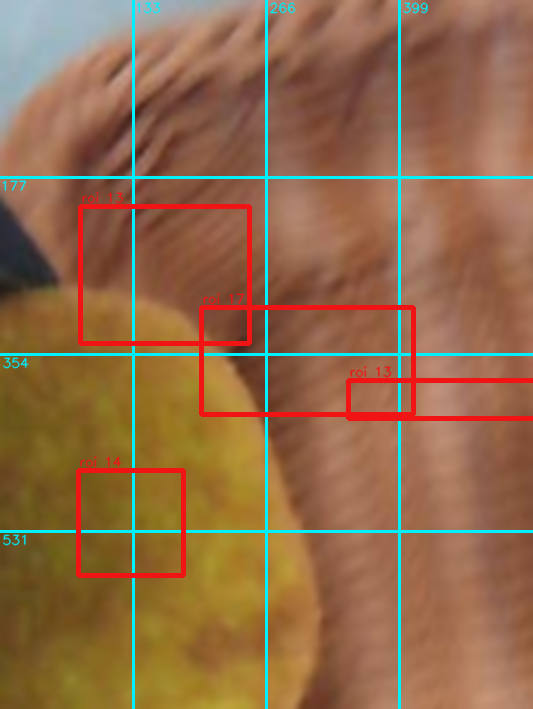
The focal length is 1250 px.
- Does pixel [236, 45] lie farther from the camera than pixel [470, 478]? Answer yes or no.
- No
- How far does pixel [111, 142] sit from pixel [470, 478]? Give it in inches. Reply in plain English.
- Between pixel [470, 478] and pixel [111, 142], the distance is 3.9 inches.
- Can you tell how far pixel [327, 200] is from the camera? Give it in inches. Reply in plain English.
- Along the camera's viewing axis, pixel [327, 200] is 9.8 inches out.
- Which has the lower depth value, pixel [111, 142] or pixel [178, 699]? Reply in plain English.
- Between pixel [111, 142] and pixel [178, 699], the one more in the foreground is pixel [178, 699].
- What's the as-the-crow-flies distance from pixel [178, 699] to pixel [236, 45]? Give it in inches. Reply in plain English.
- From pixel [178, 699] to pixel [236, 45] it is 5.3 inches.
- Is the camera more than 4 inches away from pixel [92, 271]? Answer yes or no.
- Yes
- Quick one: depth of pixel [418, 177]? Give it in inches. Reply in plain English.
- Measured from the camera, pixel [418, 177] is 9.9 inches away.
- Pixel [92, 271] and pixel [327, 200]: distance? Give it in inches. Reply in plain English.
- Measured point to point, pixel [92, 271] and pixel [327, 200] are 2.0 inches apart.
